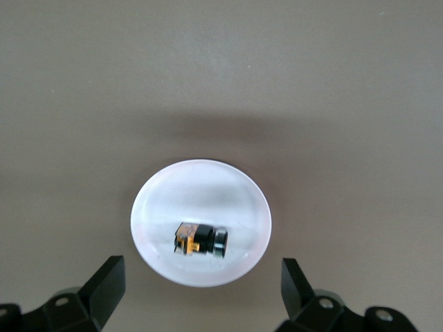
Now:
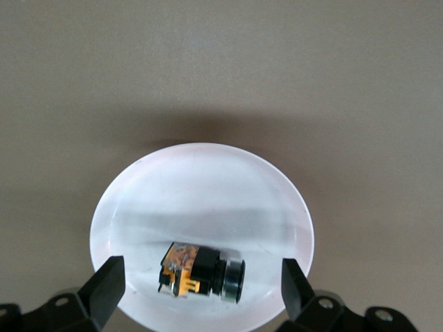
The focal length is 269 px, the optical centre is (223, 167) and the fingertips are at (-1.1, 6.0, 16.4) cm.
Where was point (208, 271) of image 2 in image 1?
[204, 237]
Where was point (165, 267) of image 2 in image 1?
[178, 236]
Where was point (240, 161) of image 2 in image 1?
[223, 170]
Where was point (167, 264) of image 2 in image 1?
[179, 234]
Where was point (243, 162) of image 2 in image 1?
[225, 171]
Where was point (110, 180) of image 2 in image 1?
[141, 183]
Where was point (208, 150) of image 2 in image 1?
[202, 164]
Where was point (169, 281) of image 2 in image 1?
[181, 245]
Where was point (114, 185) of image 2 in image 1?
[144, 187]
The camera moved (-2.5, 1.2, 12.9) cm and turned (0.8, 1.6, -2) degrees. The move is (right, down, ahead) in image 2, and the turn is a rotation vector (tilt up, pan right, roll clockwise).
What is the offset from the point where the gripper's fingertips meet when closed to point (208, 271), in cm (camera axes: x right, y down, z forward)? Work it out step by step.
Same point in image 1: (204, 237)
Lens distortion: small
Without the rotation = (204, 237) rotated by (-0.8, -1.6, 2) degrees = (194, 240)
Disparity in y = 240 - 271 = -31 px
Pixels from centre = 240 - 167 = 73 px
Depth = (focal length * move down - pixels from centre * move ahead) / disparity = (269 * 1.2 - 73 * 12.9) / (-31) = (322.8 - 941.7) / (-31) = -618.9 / (-31) = 20.0 cm
Right of the camera = (x - centre x) * depth / focal length = (208 - 223) * 20.0 / 269 = -1.1 cm
Down from the camera = (y - centre y) * depth / focal length = (271 - 167) * 20.0 / 269 = 7.7 cm
From the fingertips = (right, down, depth) - fingertips = (-1.1, 7.7, 20.0) - (-1.1, 6.0, 16.4) = (0.0, 1.7, 3.6) cm
Is that point where the fingertips would close? no
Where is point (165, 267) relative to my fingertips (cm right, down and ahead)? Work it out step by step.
Same point in image 1: (178, 236)
Lens distortion: small
Without the rotation = (178, 236) rotated by (-0.8, -1.6, 2) degrees = (168, 239)
Disparity in y = 239 - 267 = -28 px
Pixels from centre = 239 - 167 = 72 px
Depth = (focal length * move down - pixels from centre * move ahead) / disparity = (269 * 1.2 - 72 * 12.9) / (-28) = (322.8 - 928.8) / (-28) = -606 / (-28) = 21.6 cm
Right of the camera = (x - centre x) * depth / focal length = (165 - 223) * 21.6 / 269 = -4.7 cm
Down from the camera = (y - centre y) * depth / focal length = (267 - 167) * 21.6 / 269 = 8.0 cm
From the fingertips = (right, down, depth) - fingertips = (-4.7, 8.0, 21.6) - (-1.1, 6.0, 16.4) = (-3.6, 2.0, 5.2) cm
Is that point where the fingertips would close? no
